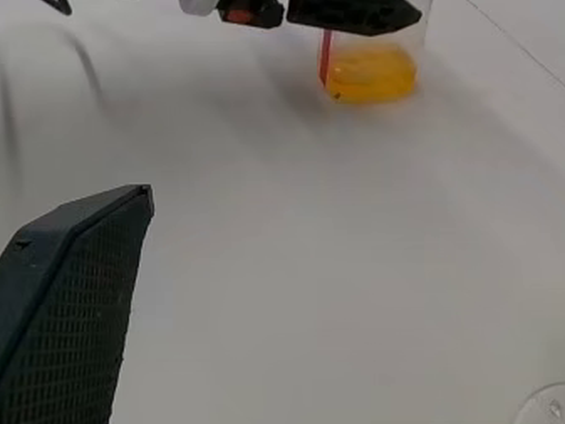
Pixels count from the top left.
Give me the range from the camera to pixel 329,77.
around 37.8 cm
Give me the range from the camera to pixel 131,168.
around 33.2 cm
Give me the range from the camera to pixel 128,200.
around 9.7 cm
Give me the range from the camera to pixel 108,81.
around 37.9 cm
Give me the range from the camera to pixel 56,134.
around 34.6 cm
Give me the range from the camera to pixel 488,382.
around 26.1 cm
